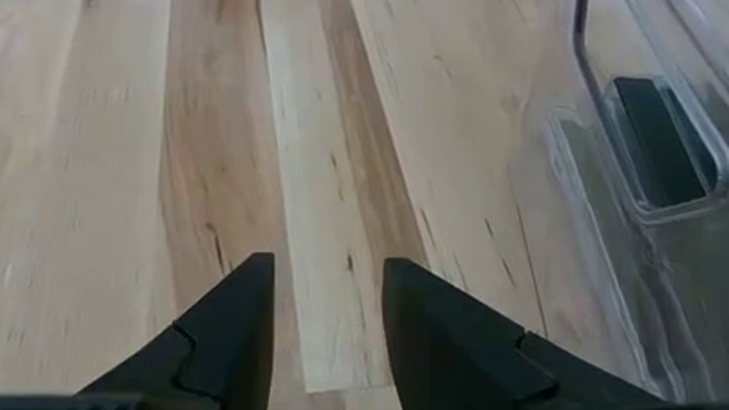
- proximity winner point (x=130, y=270) vs point (x=153, y=125): Point (x=130, y=270)
- distance point (x=153, y=125) to point (x=383, y=244): 4 inches
- distance between point (x=312, y=153) and point (x=294, y=323): 3 inches
- nearer item, point (x=488, y=151) vs point (x=383, y=244): Point (x=383, y=244)
- which farther point (x=294, y=323) or point (x=312, y=153): Point (x=312, y=153)
